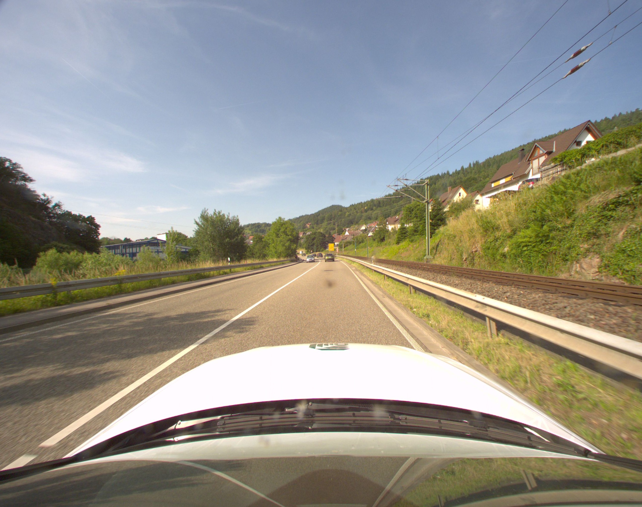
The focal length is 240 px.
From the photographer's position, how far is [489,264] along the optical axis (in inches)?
536

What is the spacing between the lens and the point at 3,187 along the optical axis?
77.9m

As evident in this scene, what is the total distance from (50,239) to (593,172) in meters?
123

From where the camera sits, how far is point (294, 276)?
16.3 meters

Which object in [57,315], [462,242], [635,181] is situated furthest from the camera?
[462,242]

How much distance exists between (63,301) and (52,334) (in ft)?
12.7

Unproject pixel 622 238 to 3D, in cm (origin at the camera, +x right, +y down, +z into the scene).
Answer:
(962, -43, 778)

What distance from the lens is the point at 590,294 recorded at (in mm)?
4815

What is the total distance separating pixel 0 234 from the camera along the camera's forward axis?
62857mm

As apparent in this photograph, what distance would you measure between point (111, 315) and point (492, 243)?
1691 cm

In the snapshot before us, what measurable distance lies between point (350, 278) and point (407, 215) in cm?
6188

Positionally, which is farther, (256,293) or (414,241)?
(414,241)

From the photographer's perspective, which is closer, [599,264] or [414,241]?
[599,264]

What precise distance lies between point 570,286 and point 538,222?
5747 mm

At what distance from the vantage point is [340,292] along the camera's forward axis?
912 cm

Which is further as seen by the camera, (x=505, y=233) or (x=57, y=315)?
(x=505, y=233)

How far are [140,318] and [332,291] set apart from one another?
594 centimetres

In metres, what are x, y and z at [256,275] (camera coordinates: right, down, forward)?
(-5.10, 1.73, 17.74)

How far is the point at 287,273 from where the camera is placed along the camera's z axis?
19.0 meters

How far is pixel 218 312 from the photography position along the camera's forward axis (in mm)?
6239

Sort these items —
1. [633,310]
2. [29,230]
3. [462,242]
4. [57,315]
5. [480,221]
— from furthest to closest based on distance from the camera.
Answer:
[29,230] → [462,242] → [480,221] → [57,315] → [633,310]

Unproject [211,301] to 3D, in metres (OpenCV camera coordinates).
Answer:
(-3.70, 1.57, 7.76)

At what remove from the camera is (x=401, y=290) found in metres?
8.61
